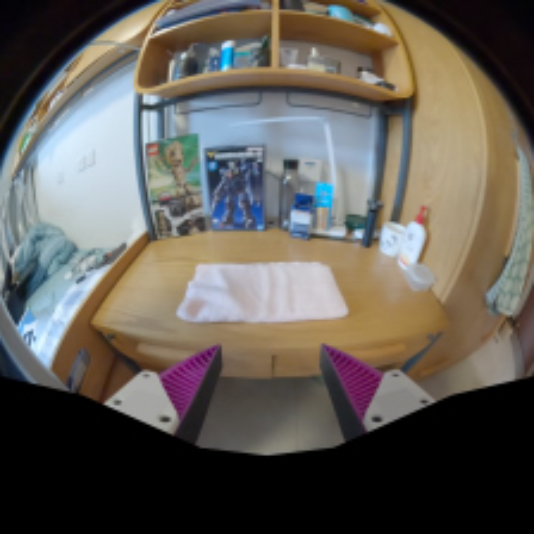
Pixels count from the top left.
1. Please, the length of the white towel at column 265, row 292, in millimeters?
352 millimeters.
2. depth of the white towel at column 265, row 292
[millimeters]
464 millimeters.
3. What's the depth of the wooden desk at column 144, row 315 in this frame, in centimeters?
40.5 centimeters.
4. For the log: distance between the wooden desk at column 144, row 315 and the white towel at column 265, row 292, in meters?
0.288 meters.
